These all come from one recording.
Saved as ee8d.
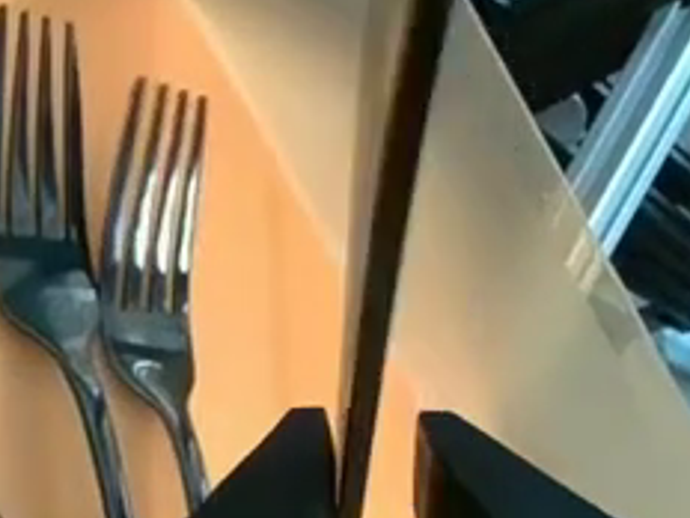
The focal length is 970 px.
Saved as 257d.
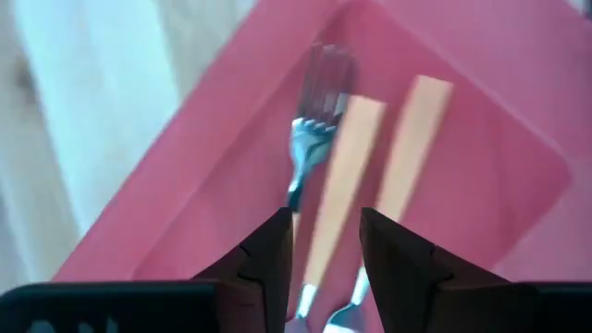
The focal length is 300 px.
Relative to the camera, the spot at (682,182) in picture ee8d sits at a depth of 19.8 inches.
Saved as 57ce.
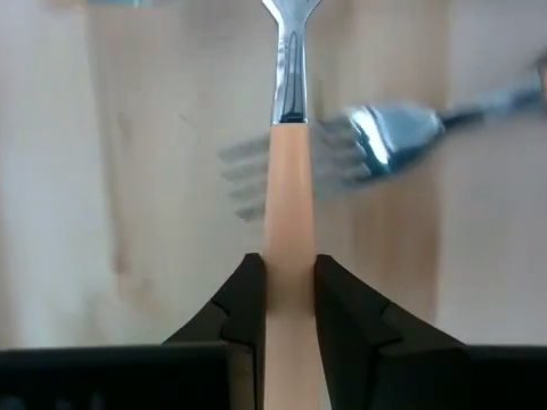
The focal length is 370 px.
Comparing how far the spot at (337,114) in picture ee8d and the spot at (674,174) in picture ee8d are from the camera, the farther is the spot at (674,174) in picture ee8d.
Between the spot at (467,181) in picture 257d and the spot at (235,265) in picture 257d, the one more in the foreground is the spot at (235,265) in picture 257d.
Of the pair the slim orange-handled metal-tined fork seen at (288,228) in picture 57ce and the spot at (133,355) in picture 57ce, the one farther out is the slim orange-handled metal-tined fork seen at (288,228) in picture 57ce.
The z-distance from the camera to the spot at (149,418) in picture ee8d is 7.8 inches.
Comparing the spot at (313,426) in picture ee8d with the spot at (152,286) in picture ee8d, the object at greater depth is the spot at (152,286) in picture ee8d.
